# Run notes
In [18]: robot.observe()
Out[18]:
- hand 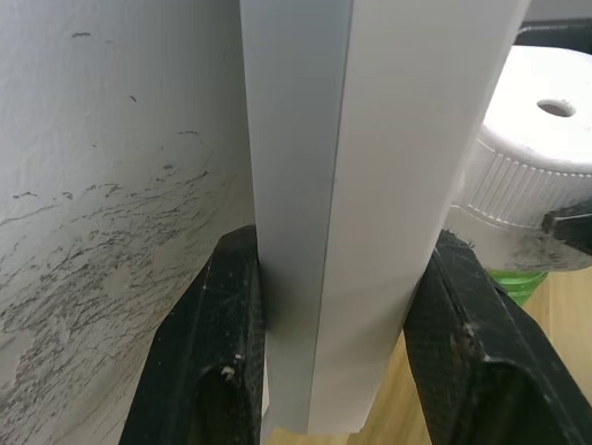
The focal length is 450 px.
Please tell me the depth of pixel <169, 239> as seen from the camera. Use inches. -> 4.6 in
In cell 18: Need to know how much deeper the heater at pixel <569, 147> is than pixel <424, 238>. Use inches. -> 1.1 in
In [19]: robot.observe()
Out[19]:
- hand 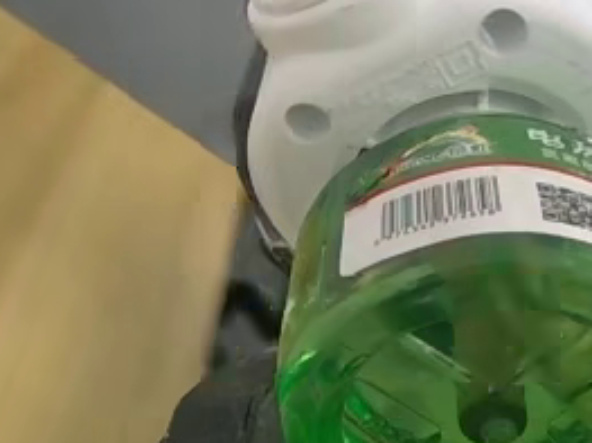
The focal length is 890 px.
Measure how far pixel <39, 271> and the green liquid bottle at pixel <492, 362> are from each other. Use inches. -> 15.8 in
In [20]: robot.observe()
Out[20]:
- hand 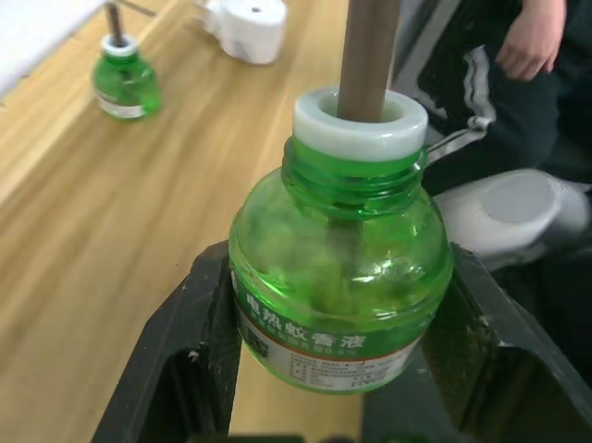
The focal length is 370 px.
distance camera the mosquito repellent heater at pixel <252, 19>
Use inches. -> 12.6 in
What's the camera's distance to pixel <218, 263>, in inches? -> 3.1 in
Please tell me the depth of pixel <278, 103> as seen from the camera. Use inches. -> 13.0 in
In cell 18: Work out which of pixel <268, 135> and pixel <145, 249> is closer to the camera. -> pixel <268, 135>
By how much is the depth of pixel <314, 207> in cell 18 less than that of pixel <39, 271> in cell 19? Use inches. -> 15.4 in
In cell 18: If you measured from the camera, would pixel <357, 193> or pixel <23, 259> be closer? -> pixel <357, 193>
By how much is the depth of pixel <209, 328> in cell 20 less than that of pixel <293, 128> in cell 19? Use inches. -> 1.8 in
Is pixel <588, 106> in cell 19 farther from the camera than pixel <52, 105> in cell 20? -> nope
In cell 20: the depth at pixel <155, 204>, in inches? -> 9.7 in
